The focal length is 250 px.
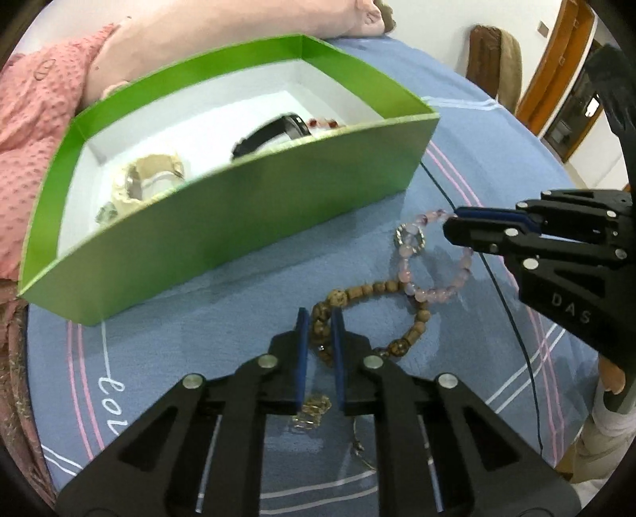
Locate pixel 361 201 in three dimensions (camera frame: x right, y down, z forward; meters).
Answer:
(0.030, -0.036, 0.164)

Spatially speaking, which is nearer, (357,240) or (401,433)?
(401,433)

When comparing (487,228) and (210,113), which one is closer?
(487,228)

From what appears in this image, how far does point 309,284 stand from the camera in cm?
14.5

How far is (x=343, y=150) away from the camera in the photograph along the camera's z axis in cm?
11.1

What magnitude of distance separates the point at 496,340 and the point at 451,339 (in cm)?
4.1

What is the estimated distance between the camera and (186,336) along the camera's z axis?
125 millimetres

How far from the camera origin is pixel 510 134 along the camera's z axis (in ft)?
0.857

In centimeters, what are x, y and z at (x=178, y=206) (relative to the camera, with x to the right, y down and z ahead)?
(-5.8, -2.0, 8.9)

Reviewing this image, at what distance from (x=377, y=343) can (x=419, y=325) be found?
0.088 feet

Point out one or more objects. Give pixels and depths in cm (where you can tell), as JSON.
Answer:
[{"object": "gold trinket", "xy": [312, 410], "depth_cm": 10.4}, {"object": "brown bead bracelet", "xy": [392, 314]}]

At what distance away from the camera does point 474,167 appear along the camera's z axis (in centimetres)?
20.7

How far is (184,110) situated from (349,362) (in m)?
0.283

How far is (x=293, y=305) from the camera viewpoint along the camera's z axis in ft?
0.454

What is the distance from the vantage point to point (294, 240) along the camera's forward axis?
15.7cm

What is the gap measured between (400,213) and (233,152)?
5.24 inches

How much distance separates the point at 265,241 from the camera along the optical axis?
14.9cm

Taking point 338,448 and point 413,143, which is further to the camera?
point 413,143
